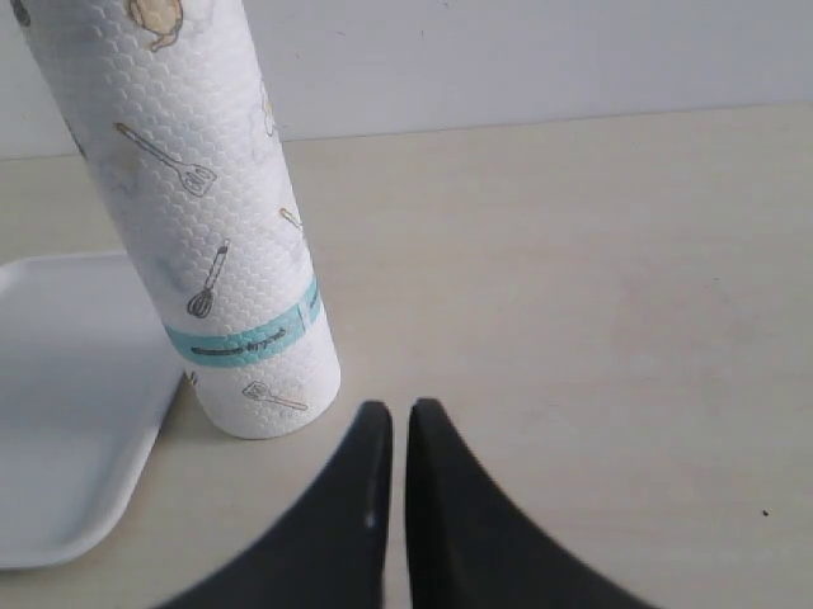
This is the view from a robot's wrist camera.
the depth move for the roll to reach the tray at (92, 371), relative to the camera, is farther
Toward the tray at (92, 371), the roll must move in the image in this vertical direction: down.
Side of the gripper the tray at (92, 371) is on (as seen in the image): left
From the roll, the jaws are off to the right as seen in the photo.
